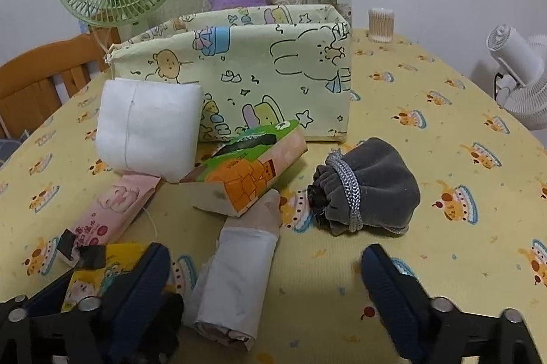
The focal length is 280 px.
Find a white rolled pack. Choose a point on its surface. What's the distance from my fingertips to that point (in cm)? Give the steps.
Where the fingertips would meet: at (267, 248), depth ≈ 12.9 cm
White rolled pack: at (240, 283), depth ≈ 12.0 cm
Forward = object depth − fingertip depth = 12.0 − 12.9 = -0.9 cm
Right of the fingertips ≈ -1.2 cm
Down from the fingertips ≈ 1.4 cm
Distance = √(forward² + right² + down²) = √((-0.9)² + (-1.2)² + 1.4²) = 2.1 cm
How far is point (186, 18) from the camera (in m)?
0.30
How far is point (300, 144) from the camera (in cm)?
17.9
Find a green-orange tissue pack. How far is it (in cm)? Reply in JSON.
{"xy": [254, 170], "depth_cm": 15.1}
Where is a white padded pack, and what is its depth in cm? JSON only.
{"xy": [150, 129], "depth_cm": 18.7}
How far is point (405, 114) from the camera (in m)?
0.26
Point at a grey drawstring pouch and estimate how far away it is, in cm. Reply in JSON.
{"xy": [367, 188], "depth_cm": 13.4}
